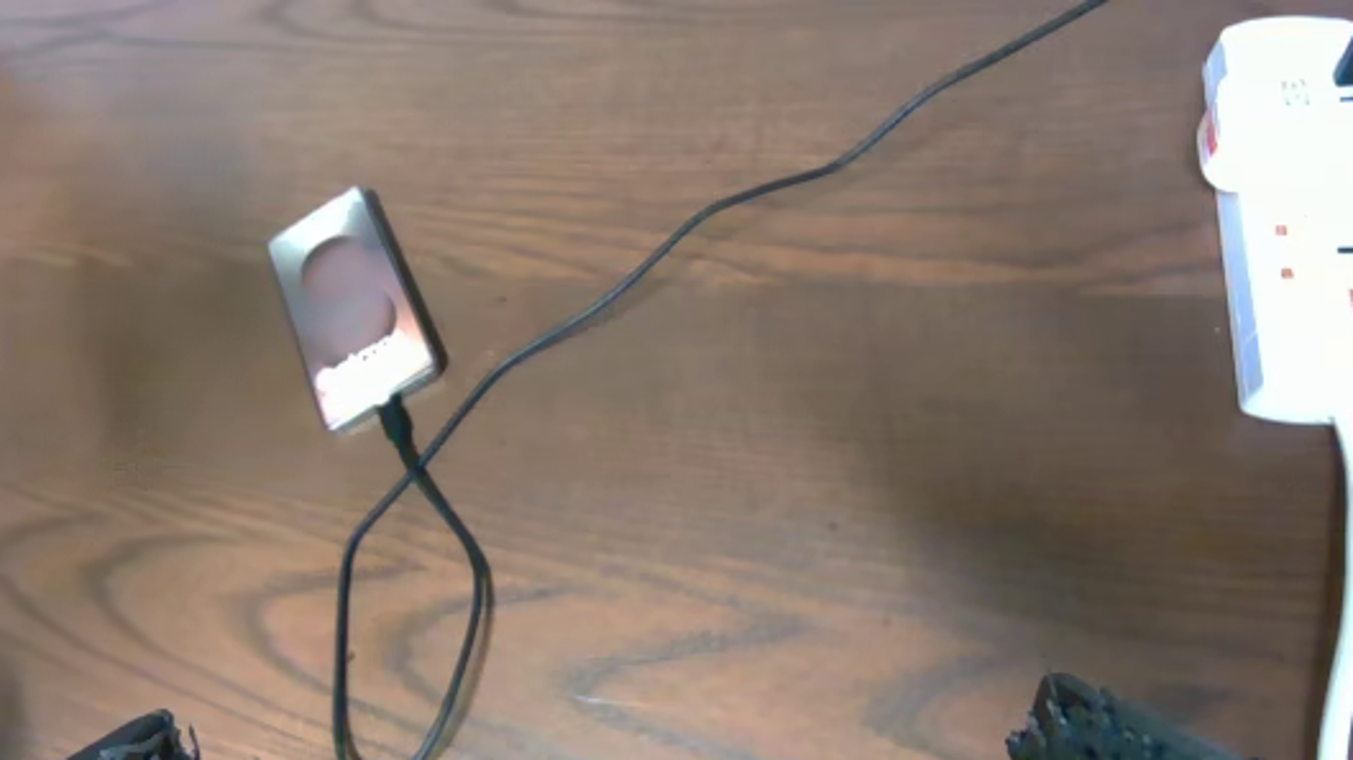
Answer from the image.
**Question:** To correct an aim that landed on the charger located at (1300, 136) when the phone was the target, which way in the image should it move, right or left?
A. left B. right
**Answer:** A

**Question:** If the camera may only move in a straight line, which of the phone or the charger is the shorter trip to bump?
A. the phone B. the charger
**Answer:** B

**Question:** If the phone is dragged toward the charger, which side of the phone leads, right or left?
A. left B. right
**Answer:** B

